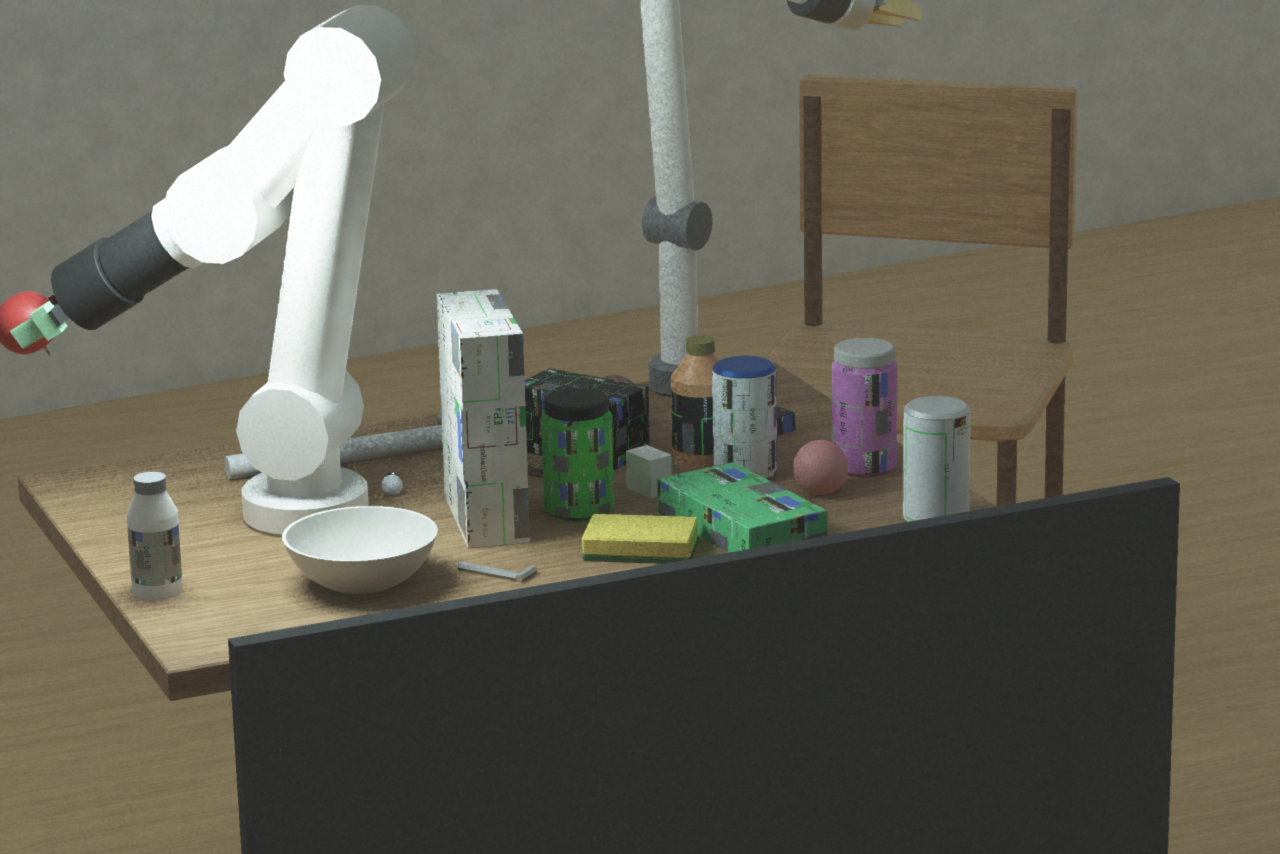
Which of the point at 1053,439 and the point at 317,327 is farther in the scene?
the point at 1053,439

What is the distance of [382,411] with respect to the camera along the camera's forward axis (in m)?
6.427

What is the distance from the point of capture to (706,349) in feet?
11.837

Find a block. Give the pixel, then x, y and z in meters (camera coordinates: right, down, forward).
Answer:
(646, 469), at (0.007, 0.044, 3.544)

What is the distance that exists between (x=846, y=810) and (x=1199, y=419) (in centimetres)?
327.3

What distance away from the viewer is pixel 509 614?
294.8cm

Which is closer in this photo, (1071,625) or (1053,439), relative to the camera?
(1071,625)

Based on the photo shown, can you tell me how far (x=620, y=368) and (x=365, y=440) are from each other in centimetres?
299.1

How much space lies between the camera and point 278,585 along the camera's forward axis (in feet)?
10.950

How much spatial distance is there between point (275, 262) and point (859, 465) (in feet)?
10.428

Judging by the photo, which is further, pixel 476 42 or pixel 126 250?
pixel 476 42

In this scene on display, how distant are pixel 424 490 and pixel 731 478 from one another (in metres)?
0.331

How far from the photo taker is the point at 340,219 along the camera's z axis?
132.63 inches

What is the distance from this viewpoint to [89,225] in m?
6.405

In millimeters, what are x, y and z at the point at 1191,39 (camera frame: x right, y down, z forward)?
(1196, -841, 7493)

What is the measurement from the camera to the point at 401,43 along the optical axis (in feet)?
10.992

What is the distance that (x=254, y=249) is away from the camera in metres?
6.577

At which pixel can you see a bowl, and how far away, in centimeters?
(360, 547), 338.7 centimeters

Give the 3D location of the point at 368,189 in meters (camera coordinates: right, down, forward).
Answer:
(-0.266, -0.232, 3.379)
